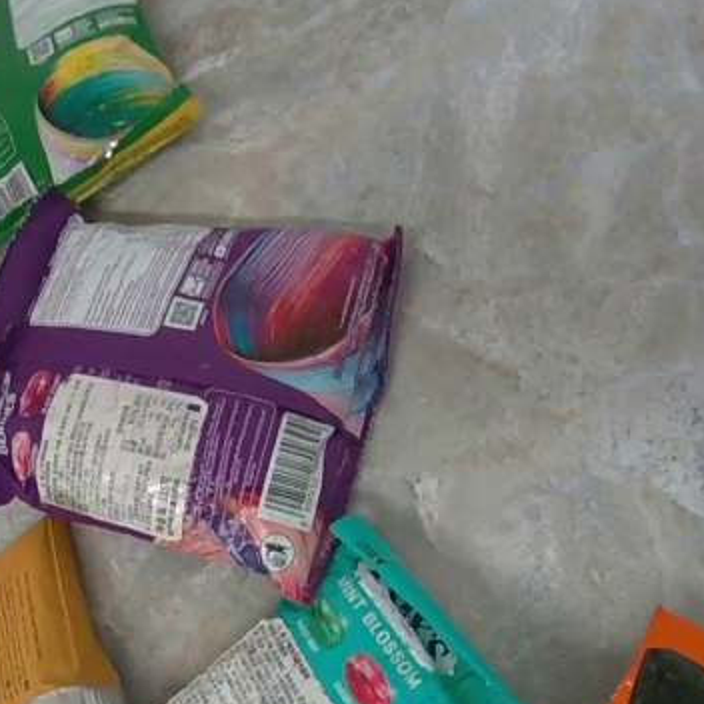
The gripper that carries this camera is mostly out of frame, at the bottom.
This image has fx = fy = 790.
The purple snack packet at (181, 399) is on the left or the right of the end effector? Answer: For the purple snack packet at (181, 399), it's left.
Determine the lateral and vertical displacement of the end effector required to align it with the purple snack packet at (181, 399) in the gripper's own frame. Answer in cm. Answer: Go 2.3 cm left and 3.8 cm down.
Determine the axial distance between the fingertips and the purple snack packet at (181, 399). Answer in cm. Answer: About 16.5 cm along the axis.
